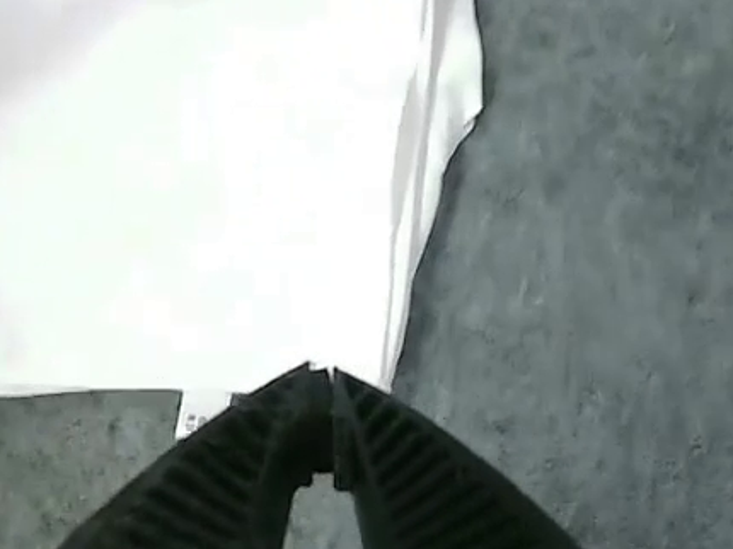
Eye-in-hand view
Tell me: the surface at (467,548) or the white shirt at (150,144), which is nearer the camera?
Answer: the surface at (467,548)
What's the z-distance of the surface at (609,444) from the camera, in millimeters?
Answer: 258 millimeters
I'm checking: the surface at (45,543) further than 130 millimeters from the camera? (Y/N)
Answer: Y
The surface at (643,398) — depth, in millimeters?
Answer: 256 millimeters
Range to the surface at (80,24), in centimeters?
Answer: 23.0 centimeters
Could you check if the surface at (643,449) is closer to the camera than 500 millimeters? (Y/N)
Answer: Y
